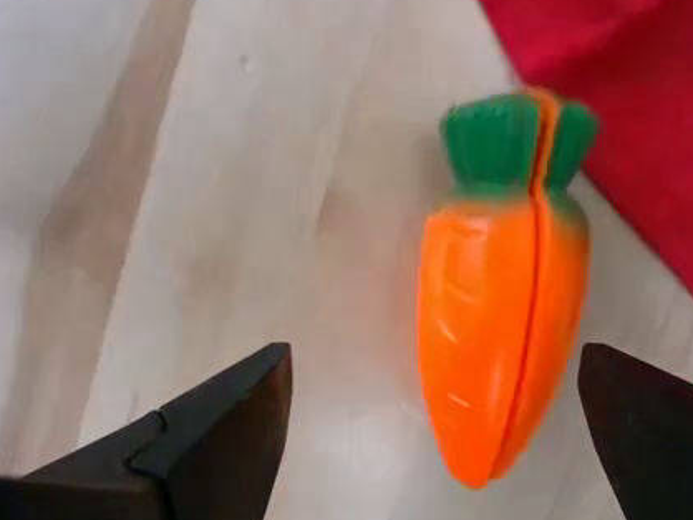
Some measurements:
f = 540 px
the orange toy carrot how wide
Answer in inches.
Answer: 1.4
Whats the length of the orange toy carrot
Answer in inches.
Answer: 3.5
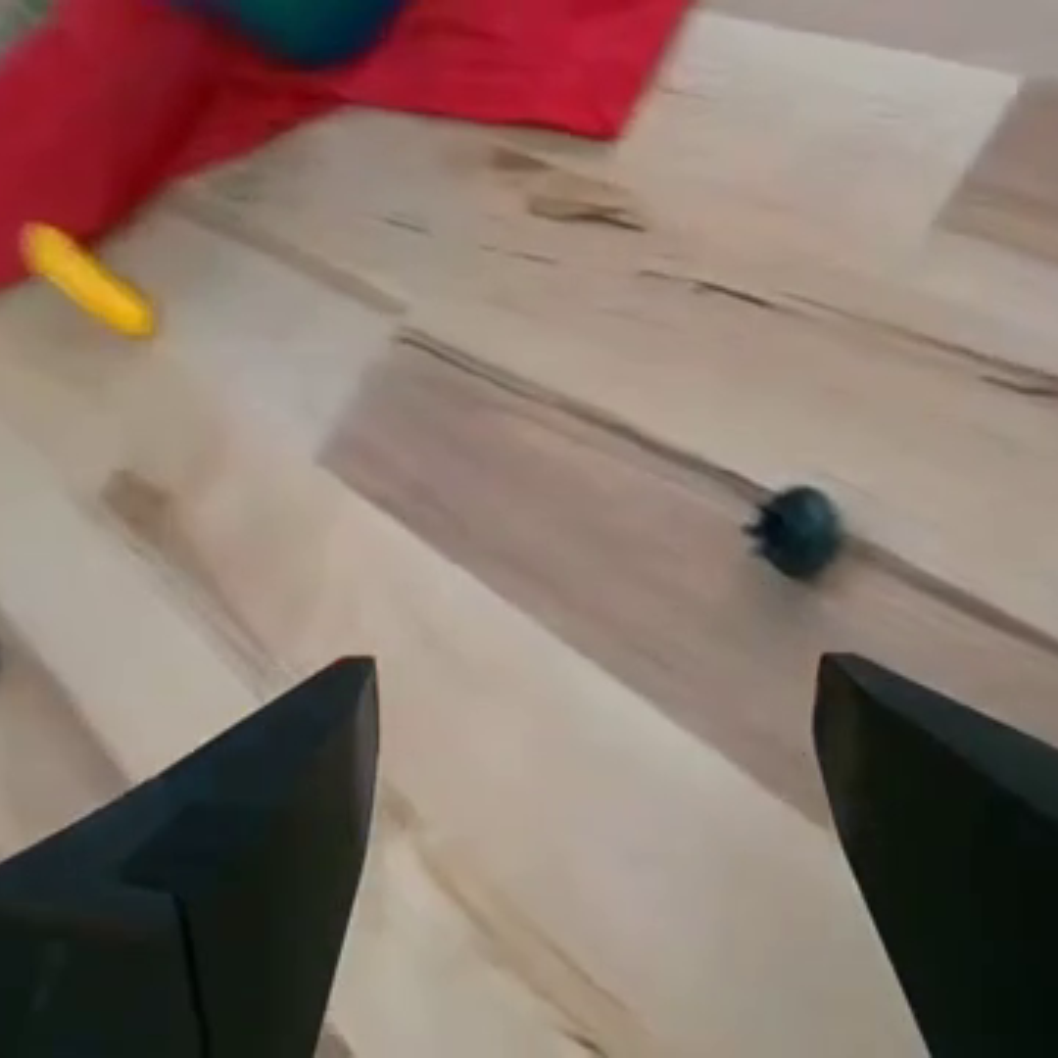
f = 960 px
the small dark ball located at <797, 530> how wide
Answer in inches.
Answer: 0.6
